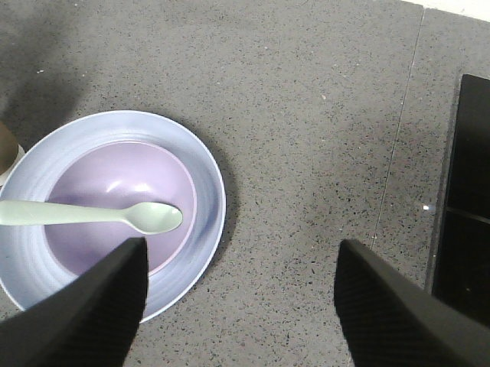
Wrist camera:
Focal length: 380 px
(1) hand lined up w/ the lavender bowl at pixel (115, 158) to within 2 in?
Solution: no
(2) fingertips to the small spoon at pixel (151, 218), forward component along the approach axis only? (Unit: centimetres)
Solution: 22.5 cm forward.
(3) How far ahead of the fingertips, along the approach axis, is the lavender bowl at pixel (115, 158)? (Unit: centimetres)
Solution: It's 25.7 cm.
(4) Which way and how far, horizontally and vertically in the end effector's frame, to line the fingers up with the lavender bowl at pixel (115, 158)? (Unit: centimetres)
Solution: The alignment correction needed for the lavender bowl at pixel (115, 158) in the gripper's frame is 12.6 cm to the left and 5.2 cm down.
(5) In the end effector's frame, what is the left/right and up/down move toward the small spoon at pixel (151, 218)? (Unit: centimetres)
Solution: To center the small spoon at pixel (151, 218) on the tool axis, the gripper moves 8.7 cm to the left and 10.2 cm down.
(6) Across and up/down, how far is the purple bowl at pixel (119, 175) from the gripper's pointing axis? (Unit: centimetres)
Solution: To center the purple bowl at pixel (119, 175) on the tool axis, the gripper moves 12.4 cm to the left and 7.1 cm down.
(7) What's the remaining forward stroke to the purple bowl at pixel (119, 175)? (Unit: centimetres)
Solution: Something like 25.8 cm.
